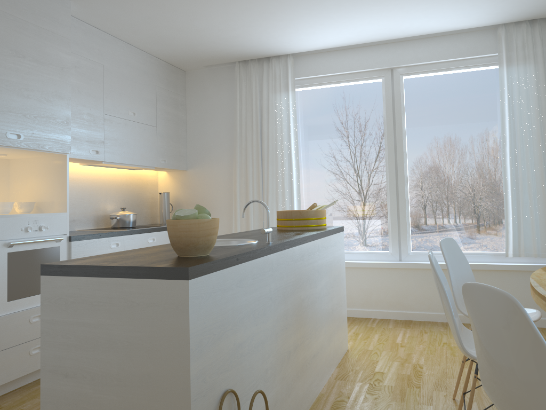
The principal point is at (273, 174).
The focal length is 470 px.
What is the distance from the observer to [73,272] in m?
1.63

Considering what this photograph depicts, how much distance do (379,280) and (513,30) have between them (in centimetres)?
261

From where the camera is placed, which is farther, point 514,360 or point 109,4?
point 109,4

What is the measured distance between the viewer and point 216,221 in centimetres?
181

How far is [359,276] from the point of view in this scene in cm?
468

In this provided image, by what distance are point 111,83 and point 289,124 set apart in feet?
5.87

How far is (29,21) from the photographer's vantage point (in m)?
3.16

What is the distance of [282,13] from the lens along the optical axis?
3.89 meters

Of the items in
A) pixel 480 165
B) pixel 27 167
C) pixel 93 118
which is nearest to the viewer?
pixel 27 167

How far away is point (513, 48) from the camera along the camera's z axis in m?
4.25

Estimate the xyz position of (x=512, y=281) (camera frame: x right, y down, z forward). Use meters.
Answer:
(2.14, 0.95, 4.22)

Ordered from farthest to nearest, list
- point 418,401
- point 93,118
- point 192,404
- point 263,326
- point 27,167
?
1. point 93,118
2. point 27,167
3. point 418,401
4. point 263,326
5. point 192,404

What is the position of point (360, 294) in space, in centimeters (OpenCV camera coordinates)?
(87, 118, 467)

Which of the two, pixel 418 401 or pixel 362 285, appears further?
pixel 362 285

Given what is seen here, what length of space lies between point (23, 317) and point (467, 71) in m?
4.22

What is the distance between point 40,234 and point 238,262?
1987mm

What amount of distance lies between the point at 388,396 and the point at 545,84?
3019mm

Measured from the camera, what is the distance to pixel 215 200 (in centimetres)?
527

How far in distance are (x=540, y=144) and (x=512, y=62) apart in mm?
792

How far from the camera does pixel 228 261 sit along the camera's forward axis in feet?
5.73

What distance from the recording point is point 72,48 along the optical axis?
3.80 meters

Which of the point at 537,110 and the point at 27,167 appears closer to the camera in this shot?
the point at 27,167

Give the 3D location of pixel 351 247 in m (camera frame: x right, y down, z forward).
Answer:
(0.80, 0.74, 4.82)
